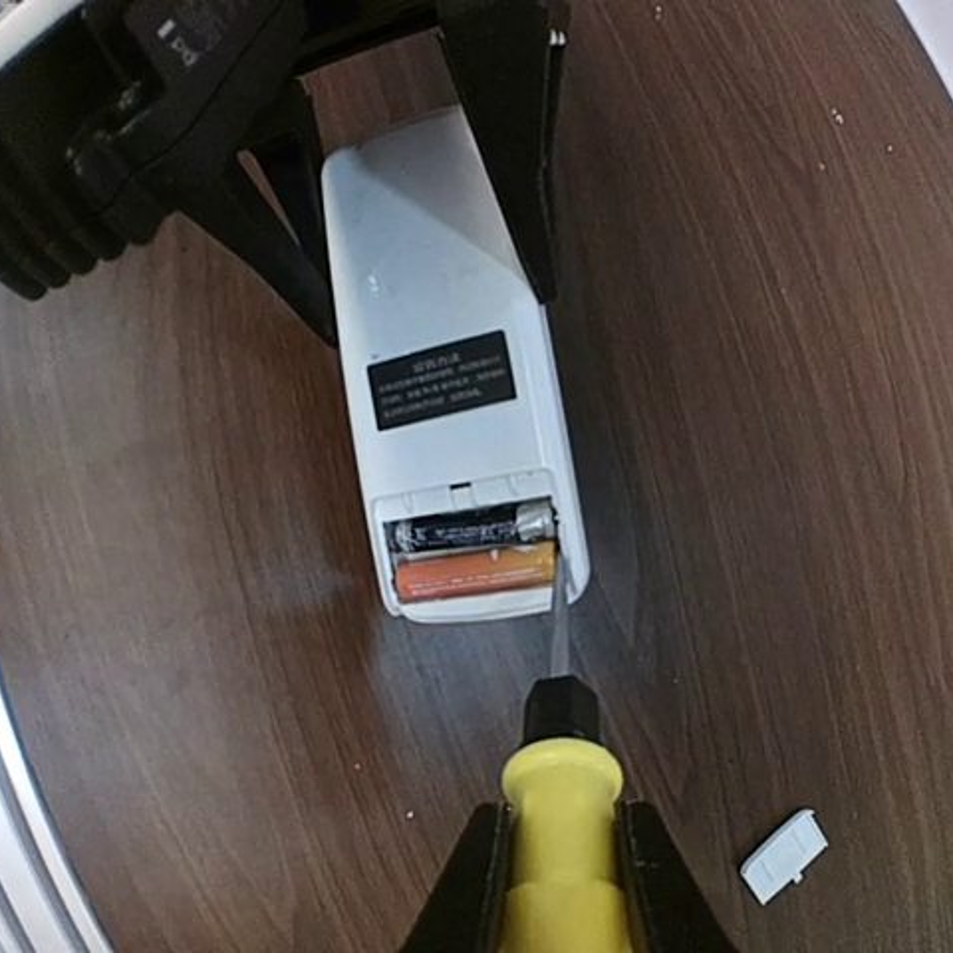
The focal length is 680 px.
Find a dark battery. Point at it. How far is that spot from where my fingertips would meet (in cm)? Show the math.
Where the fingertips would meet: at (562, 833), depth: about 9.2 cm
Dark battery: at (513, 525), depth: about 16.2 cm
Forward = object depth - fingertip depth = 16.2 - 9.2 = 7.0 cm
Right of the fingertips: about -1.1 cm
Down from the fingertips: about -4.2 cm
Total distance = sqrt(forward^2 + right^2 + down^2) = sqrt(7.0^2 + (-1.1)^2 + (-4.2)^2) = 8.2 cm
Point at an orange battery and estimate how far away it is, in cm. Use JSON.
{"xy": [523, 566], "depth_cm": 16.1}
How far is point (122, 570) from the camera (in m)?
0.229
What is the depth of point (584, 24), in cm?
33.1
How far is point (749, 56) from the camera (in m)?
0.368
